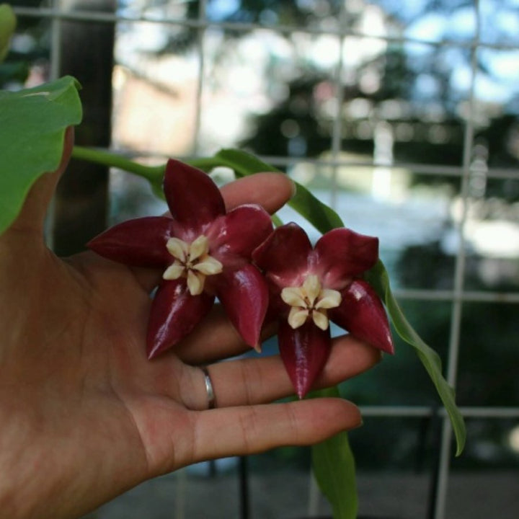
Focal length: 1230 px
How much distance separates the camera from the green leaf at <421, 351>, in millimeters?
Roughly 462 millimeters.
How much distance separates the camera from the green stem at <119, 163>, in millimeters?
Roughly 516 millimeters.
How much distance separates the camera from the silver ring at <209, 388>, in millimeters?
Roughly 521 millimeters.
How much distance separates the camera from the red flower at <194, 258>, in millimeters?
Roughly 480 millimeters.
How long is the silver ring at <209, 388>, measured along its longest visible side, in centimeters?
Around 1.8 centimeters, longest side.
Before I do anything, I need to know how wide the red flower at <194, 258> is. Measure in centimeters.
My estimate is 8.1 centimeters.
